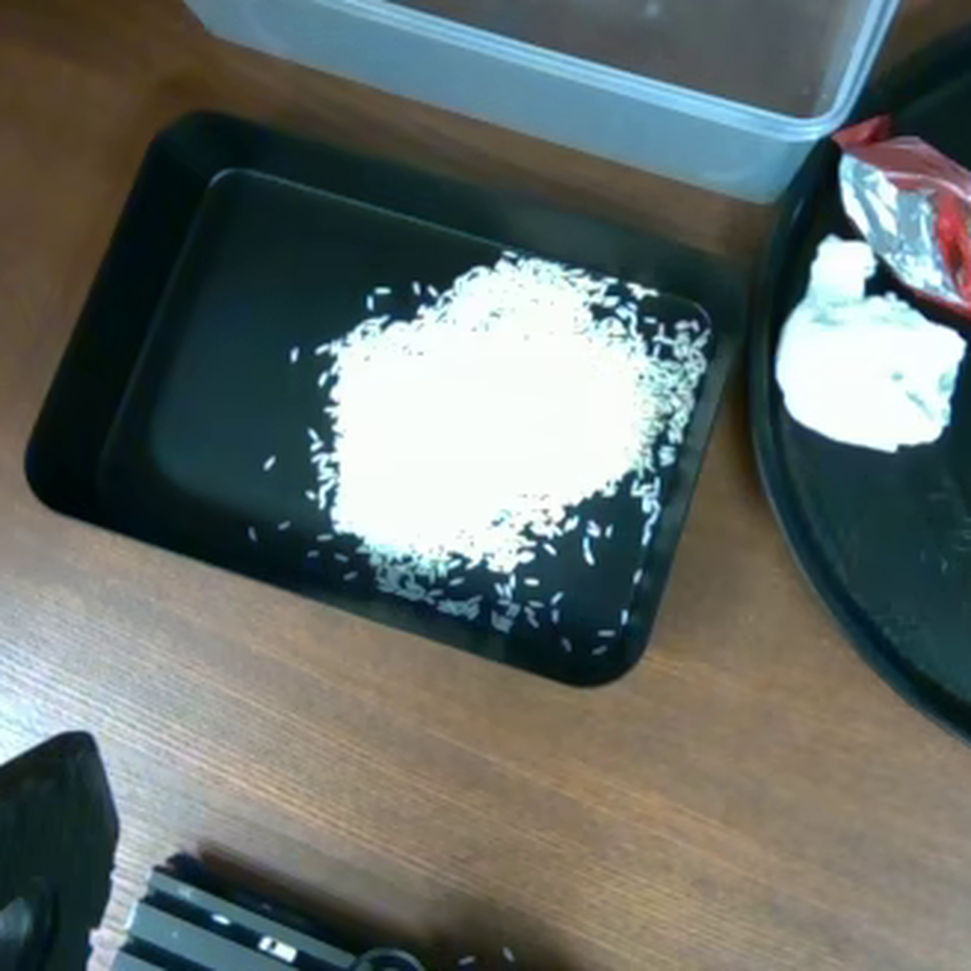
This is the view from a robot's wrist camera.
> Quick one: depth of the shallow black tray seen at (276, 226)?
Approx. 44.9 cm.
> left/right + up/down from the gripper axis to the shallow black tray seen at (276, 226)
Left by 14.4 cm, down by 3.6 cm.
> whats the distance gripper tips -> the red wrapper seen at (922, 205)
Approx. 36.9 cm.
